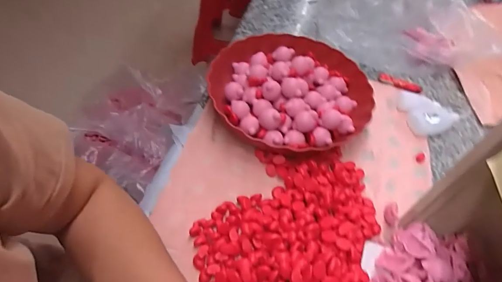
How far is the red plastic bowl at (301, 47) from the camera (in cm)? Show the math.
Endpoints: (207, 91), (373, 91)
True span: about 25.9 cm
Span in the image = 373 - 207 = 166 px
Focal length: about 340 px
Distance from the camera = focal length * true span / span in the image = 340 * 25.9 / 166 = 53.0 cm
